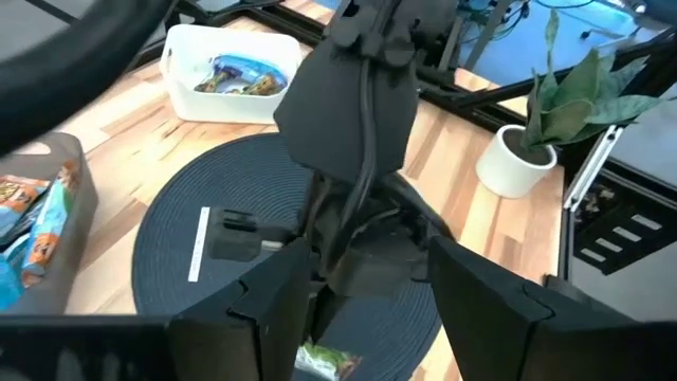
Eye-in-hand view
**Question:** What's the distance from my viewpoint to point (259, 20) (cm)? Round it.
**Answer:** About 74cm.

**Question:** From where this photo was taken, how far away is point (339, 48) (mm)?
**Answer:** Somewhere near 156mm.

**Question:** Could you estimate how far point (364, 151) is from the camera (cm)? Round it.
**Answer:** It's about 16cm away.

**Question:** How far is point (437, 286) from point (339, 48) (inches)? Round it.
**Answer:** The distance is about 4in.

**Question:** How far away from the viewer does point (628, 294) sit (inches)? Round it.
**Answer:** Around 56in.

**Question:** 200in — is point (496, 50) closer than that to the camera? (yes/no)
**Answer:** Yes

